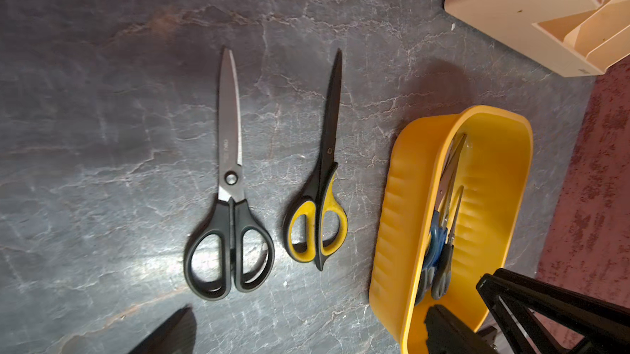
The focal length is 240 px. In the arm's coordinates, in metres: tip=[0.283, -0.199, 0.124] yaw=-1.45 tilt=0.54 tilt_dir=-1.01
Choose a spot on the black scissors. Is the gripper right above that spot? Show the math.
Black scissors: at (231, 221)
Going straight down, the gripper lands at: (245, 222)
Offset right in the image ≈ -0.009 m
Offset up in the image ≈ 0.000 m
Image right, in the arm's axes = (cos(yaw), sin(yaw)) = (cos(-1.45), sin(-1.45)) = (0.121, -0.993)
Image up, in the arm's axes = (-sin(yaw), cos(yaw)) = (0.993, 0.121)
Move = offset right × image right + offset up × image up = -0.009 × (0.121, -0.993) + 0.000 × (0.993, 0.121) = (-0.001, 0.009) m
New position = tip + move = (0.283, -0.199) + (-0.001, 0.009) = (0.282, -0.190) m
Distance to move = √((-0.001)² + 0.009²) = 0.009 m
Lined up (within 0.02 m)? 0.009 < 0.02, so yes
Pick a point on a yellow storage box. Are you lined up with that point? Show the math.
Yellow storage box: at (495, 163)
Going straight down, the gripper lands at: (245, 222)
Offset right in the image ≈ 0.297 m
Offset up in the image ≈ 0.020 m
Image right, in the arm's axes = (cos(yaw), sin(yaw)) = (cos(-1.45), sin(-1.45)) = (0.121, -0.993)
Image up, in the arm's axes = (-sin(yaw), cos(yaw)) = (0.993, 0.121)
Move = offset right × image right + offset up × image up = 0.297 × (0.121, -0.993) + 0.020 × (0.993, 0.121) = (0.056, -0.293) m
New position = tip + move = (0.283, -0.199) + (0.056, -0.293) = (0.339, -0.492) m
Distance to move = √(0.056² + (-0.293)²) = 0.298 m
Lined up (within 0.02 m)? 0.298 ≥ 0.02, so no
